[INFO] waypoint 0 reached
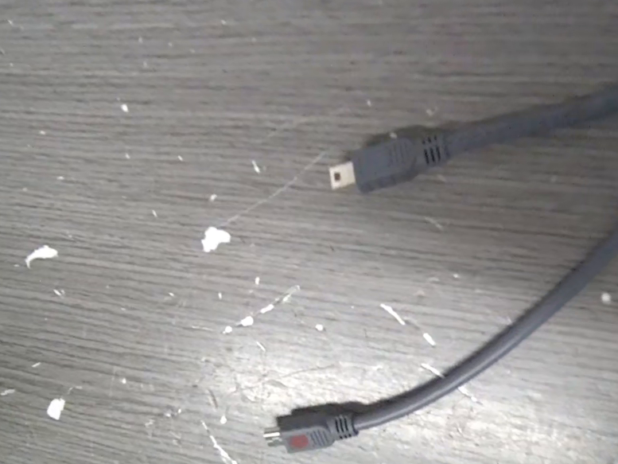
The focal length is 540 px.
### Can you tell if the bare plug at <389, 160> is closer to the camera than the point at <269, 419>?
yes

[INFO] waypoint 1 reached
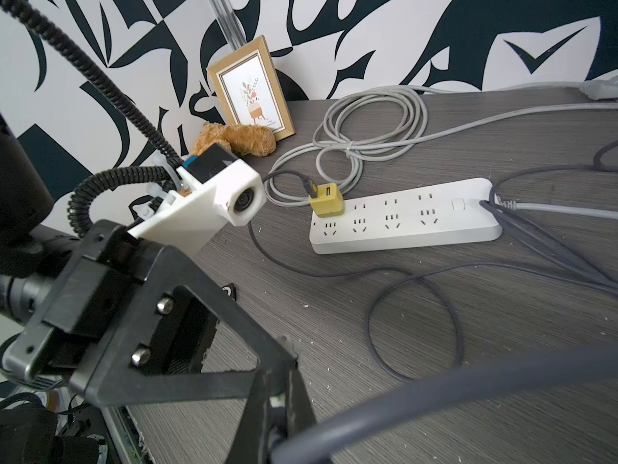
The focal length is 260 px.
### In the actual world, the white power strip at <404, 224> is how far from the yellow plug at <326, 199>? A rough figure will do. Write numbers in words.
ten centimetres

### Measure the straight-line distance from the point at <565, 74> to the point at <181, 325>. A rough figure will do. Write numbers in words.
sixty centimetres

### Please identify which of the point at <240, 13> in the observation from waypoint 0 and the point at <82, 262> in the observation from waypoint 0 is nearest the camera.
the point at <240, 13> in the observation from waypoint 0

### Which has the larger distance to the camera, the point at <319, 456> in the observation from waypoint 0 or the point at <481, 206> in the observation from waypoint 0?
the point at <319, 456> in the observation from waypoint 0

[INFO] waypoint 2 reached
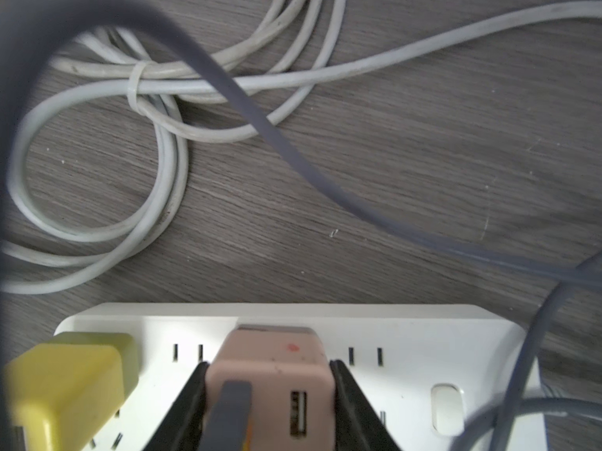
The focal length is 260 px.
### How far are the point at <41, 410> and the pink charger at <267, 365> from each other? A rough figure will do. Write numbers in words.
seven centimetres

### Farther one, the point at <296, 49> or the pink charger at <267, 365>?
the point at <296, 49>

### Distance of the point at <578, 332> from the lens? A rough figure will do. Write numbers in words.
fifteen centimetres

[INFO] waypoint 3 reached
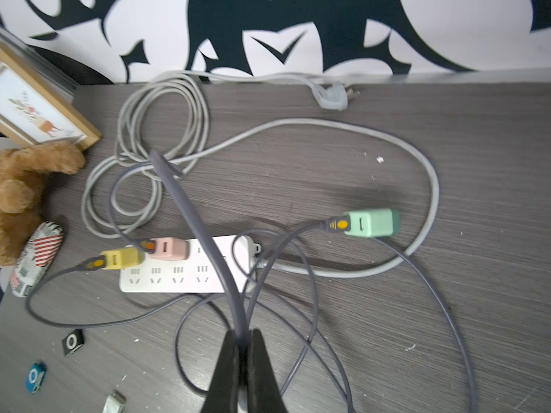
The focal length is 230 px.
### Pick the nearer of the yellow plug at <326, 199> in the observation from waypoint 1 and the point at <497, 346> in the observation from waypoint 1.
the point at <497, 346> in the observation from waypoint 1

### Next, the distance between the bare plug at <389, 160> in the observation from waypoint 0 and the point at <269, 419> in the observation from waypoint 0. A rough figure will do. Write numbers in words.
nine centimetres

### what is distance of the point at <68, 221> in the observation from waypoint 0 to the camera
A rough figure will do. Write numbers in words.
twenty centimetres

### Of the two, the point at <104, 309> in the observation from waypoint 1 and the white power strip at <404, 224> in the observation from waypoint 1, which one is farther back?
the white power strip at <404, 224> in the observation from waypoint 1

